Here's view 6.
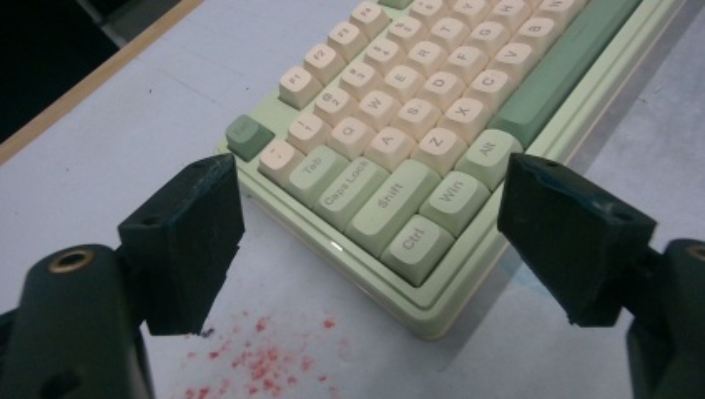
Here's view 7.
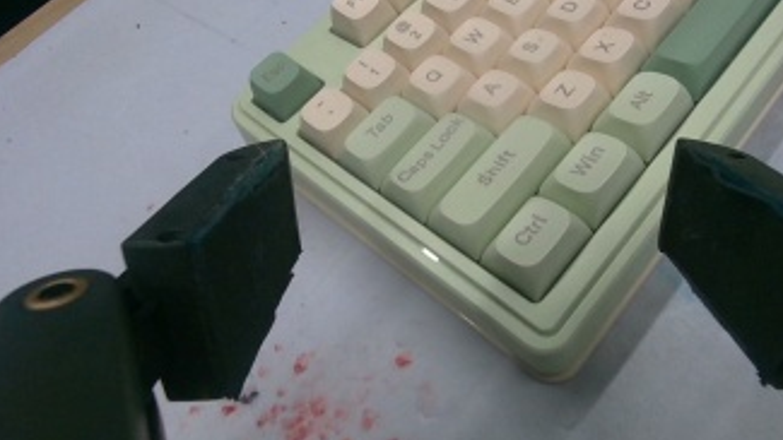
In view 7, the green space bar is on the right.
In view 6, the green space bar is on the right.
